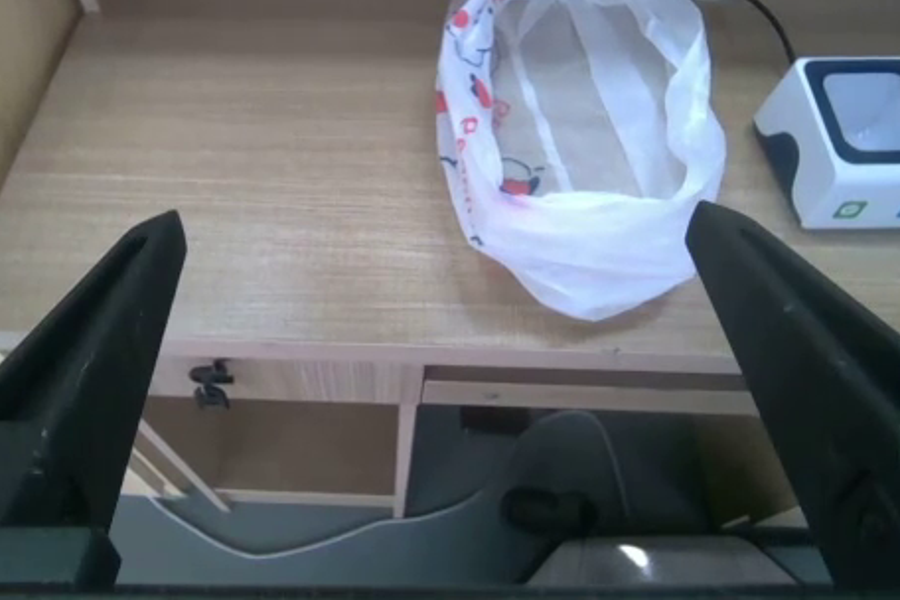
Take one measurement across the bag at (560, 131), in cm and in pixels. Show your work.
Physical size ≈ 20.6 cm
Edges: (441, 153), (709, 105)
Apparent size = √((709 - 441)² + (153 - 105)²) = 272 px
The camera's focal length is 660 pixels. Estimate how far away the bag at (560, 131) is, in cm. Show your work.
Distance from the camera = focal length × physical size / apparent size = 660 × 20.6 / 272 = 50.0 cm
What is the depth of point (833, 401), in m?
0.088
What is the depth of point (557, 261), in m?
0.388
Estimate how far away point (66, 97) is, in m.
0.538
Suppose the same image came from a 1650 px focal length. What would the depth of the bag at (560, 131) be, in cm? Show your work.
Distance from the camera = focal length × physical size / apparent size = 1650 × 20.6 / 272 = 125.0 cm
